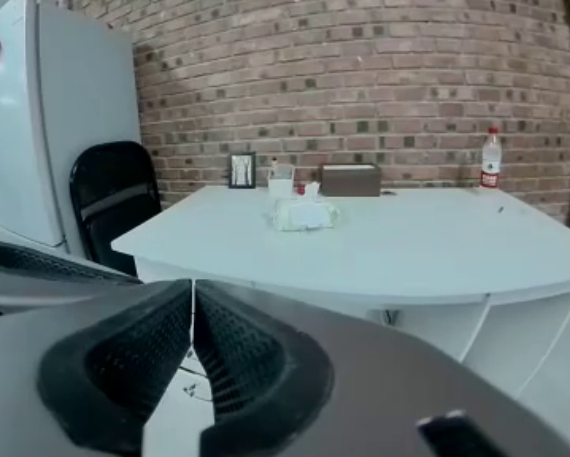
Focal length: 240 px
Which is more close to camera, the point at 361,272 or the point at 188,119?
the point at 361,272
How far back from the lens is the point at 416,81, in cm?
77.3 cm
Estimate depth: the point at 157,232. Give it in cm.
57.3 cm
